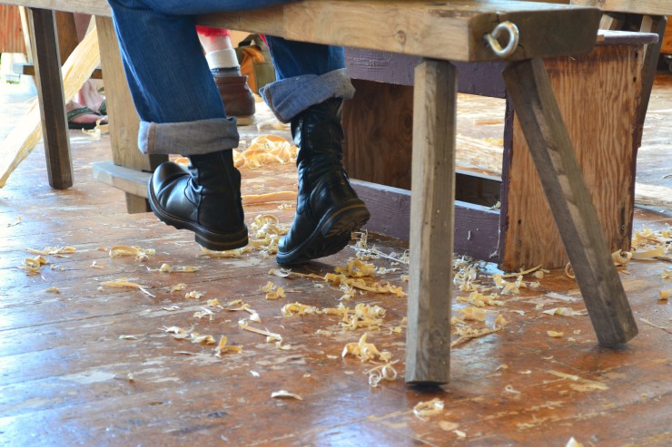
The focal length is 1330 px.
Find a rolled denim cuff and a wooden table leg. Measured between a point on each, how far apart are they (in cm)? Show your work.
Rolled denim cuff: at (188, 137), depth ≈ 212.1 cm
Wooden table leg: at (430, 226), depth ≈ 177.3 cm
Gap in the image plane ≈ 38.7 cm
Depth gap = 212.1 − 177.3 = 34.8 cm
Straight-line distance = √(gap in the image plane² + depth gap²) = √(38.7² + 34.8²) = 52.0 cm
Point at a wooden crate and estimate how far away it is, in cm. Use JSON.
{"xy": [520, 177], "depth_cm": 224.6}
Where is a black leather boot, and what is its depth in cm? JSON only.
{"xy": [321, 189], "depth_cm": 218.6}
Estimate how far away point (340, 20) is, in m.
1.804
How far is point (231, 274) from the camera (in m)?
2.268
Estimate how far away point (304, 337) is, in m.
1.973
